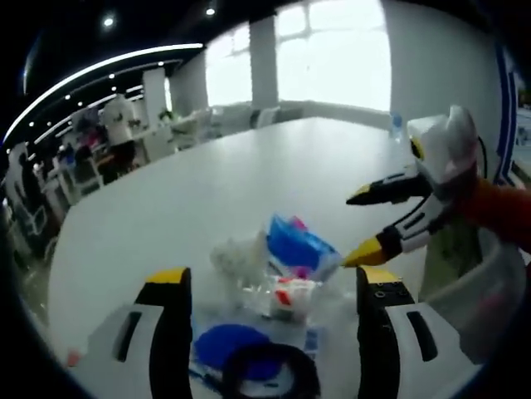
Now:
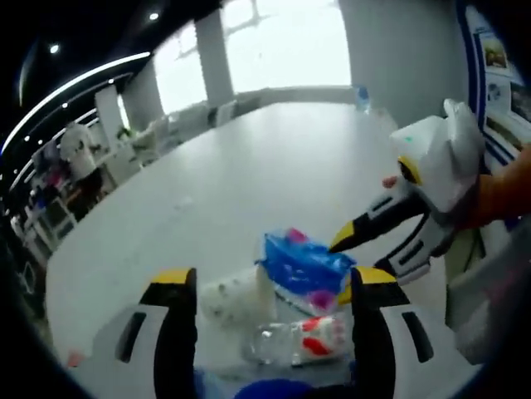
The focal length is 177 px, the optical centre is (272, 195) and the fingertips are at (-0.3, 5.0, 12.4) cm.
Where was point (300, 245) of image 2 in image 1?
[299, 231]
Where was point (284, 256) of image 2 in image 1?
[284, 236]
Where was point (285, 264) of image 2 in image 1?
[284, 242]
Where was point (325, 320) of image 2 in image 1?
[296, 280]
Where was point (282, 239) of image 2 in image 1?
[286, 223]
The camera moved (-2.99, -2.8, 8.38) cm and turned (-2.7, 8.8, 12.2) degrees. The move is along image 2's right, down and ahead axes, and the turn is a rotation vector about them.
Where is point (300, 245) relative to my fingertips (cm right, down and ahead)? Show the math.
In image 1: (299, 231)
Lens distortion: small
Corrected for the turn = (299, 231) rotated by (2.7, -8.8, -12.2) degrees = (278, 218)
Shift in y = 218 − 245 = -27 px
Pixels from centre = 218 − 195 = 23 px
Depth = (focal length × move down − pixels from centre × move ahead) ÷ shift = (177 × (-2.8) − 23 × 8.38) ÷ (-27) = (-495.6 − 192.74) ÷ (-27) = -688.34 ÷ (-27) = 25.5 cm
Right of the camera ≈ 4.2 cm
Down from the camera ≈ 7.6 cm
From the fingertips = (right, down, depth) − fingertips = (4.2, 7.6, 25.5) − (-0.3, 5.0, 12.4) = (4.5, 2.6, 13.1) cm
Between the fingers? no
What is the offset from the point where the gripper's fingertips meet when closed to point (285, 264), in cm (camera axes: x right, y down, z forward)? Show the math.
In image 1: (284, 242)
Lens distortion: too large to triangulate
Estimated depth ≈ 22.4 cm
Right of the camera ≈ 1.7 cm
Down from the camera ≈ 9.4 cm
From the fingertips = (right, down, depth) − fingertips = (1.7, 9.4, 22.4) − (-0.3, 5.0, 12.4) = (2.0, 4.4, 10.0) cm
Between the fingers? no
